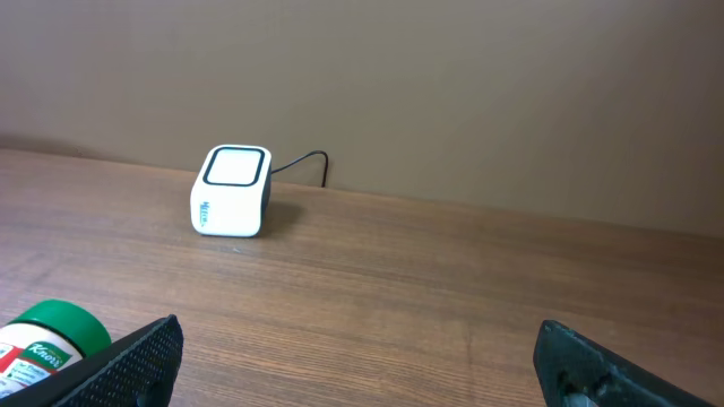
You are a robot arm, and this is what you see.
[request] How much farther into the scene does pixel (226, 128) lie than pixel (120, 268)?
[reply] About 227 mm
[request] From the camera, how far is pixel (227, 196)?
[reply] About 464 mm
[request] Does pixel (688, 140) appear deeper in the image than pixel (680, 322)? Yes or no?
[reply] Yes
[request] Estimate the distance between the camera and pixel (515, 329).
[reply] About 369 mm
[request] What depth does the camera see pixel (684, 202) at?
[reply] About 581 mm
[request] How far would I have to move to get from pixel (226, 128) to pixel (684, 202) in a straight line?
[reply] About 763 mm
